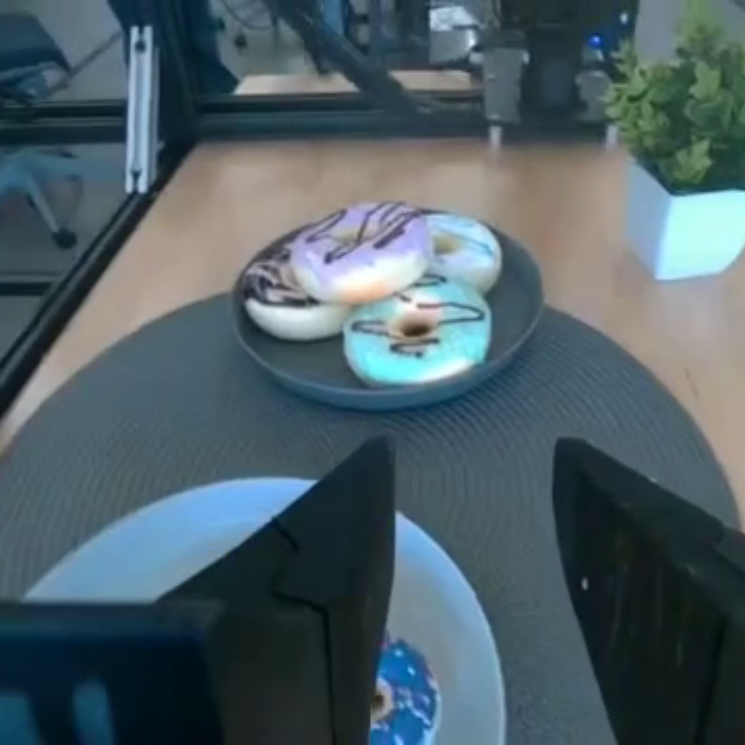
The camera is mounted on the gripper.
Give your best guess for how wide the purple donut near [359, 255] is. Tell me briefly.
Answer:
The purple donut near [359, 255]: about 8.0 centimetres.
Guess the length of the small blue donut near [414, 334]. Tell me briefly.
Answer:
Estimated 8.3 centimetres.
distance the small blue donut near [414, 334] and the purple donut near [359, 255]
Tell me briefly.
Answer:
Around 5.3 centimetres, point to point.
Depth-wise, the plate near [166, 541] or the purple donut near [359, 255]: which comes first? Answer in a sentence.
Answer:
Pretty sure it's the plate.
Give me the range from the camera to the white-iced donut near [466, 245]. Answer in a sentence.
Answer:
It's about 43.3 centimetres away.
